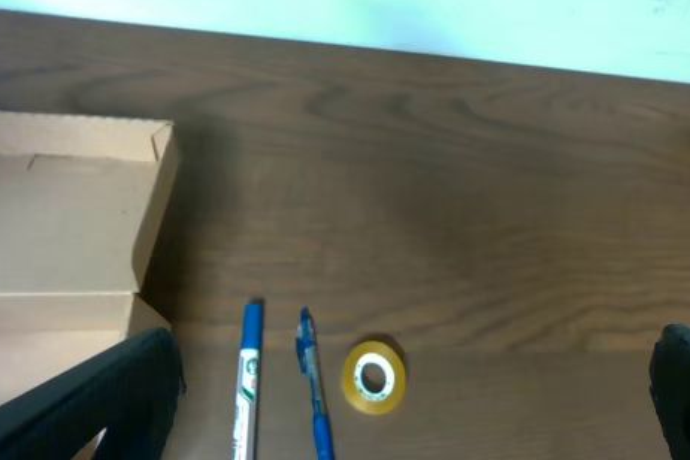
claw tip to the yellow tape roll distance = 34 centimetres
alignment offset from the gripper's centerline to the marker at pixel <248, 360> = 14 centimetres to the left, then 22 centimetres down
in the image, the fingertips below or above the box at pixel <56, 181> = below
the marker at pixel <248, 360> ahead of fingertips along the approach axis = 23 centimetres
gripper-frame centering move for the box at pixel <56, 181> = 28 centimetres to the left, then 8 centimetres down
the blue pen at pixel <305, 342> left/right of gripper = left
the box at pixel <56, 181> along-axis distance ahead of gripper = 27 centimetres
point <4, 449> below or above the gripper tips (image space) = below
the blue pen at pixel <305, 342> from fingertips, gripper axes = 9 centimetres to the left, then 23 centimetres down, then 25 centimetres forward
